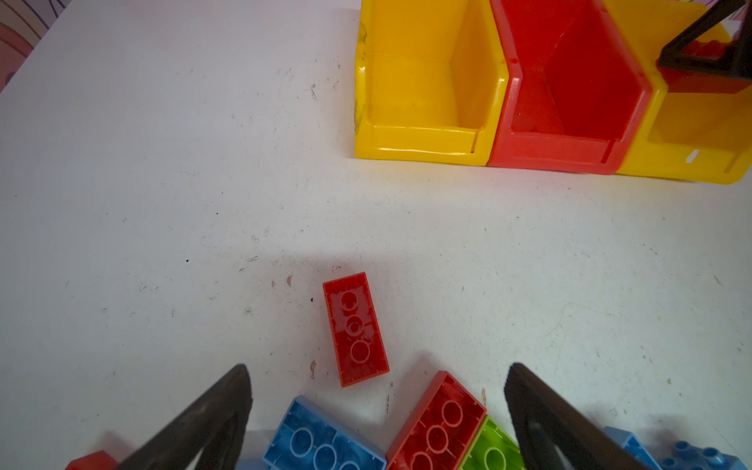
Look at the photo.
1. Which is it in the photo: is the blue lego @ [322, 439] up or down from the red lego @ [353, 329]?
down
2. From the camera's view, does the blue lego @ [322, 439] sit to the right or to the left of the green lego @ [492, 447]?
left
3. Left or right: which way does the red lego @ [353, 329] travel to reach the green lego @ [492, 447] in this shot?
right
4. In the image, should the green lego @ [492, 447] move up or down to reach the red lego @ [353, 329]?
up
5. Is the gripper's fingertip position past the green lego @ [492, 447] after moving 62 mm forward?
yes
